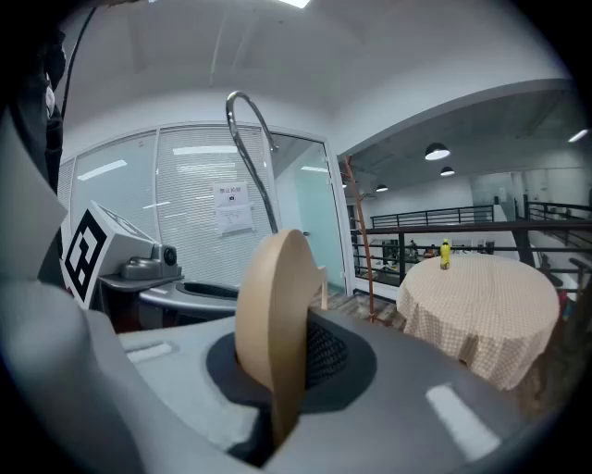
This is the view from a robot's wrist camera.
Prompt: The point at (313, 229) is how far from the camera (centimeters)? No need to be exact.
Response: Roughly 253 centimeters.

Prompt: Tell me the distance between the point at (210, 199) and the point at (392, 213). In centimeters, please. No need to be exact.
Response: approx 822 centimeters

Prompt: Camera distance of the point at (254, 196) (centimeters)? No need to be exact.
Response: About 137 centimeters.

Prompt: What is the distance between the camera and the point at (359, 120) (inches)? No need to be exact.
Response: 60 inches, roughly.

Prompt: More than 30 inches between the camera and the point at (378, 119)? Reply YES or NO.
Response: YES.

